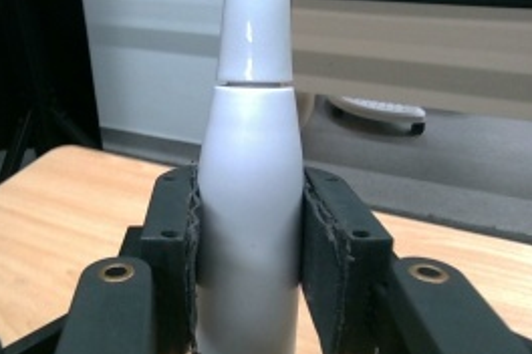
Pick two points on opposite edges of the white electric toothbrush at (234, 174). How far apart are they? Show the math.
Real size ≈ 2.2 cm
Endpoints: (198, 174), (303, 176)
Apparent size = √((303 − 198)² + (176 − 174)²) = 105 px
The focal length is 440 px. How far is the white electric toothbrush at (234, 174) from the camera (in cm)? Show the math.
Distance = focal length × real size / apparent size = 440 × 2.2 / 105 = 9.2 cm
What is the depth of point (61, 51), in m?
1.449
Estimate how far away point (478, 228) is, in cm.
131.2
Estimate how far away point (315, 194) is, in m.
0.094
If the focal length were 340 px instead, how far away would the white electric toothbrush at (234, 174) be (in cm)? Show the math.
Distance = focal length × real size / apparent size = 340 × 2.2 / 105 = 7.1 cm
